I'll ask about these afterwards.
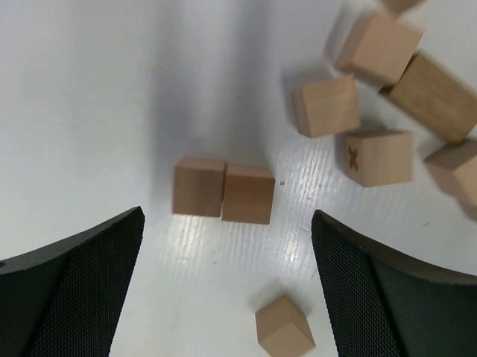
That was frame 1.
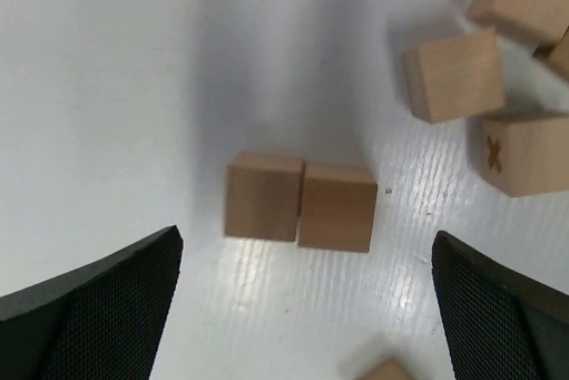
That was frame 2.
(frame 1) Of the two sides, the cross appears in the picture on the right.
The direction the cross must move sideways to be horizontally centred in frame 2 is left.
